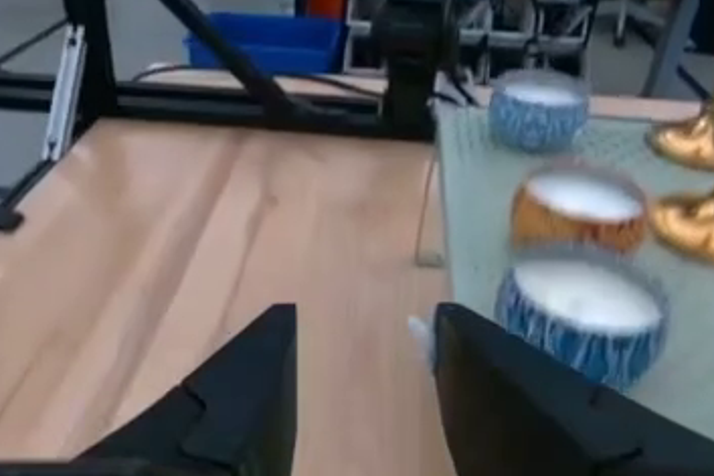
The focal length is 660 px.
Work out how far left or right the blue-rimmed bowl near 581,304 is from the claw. 3.7 in right
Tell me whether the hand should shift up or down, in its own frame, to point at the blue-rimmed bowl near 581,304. down
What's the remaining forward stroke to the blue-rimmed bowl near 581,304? around 4.6 in
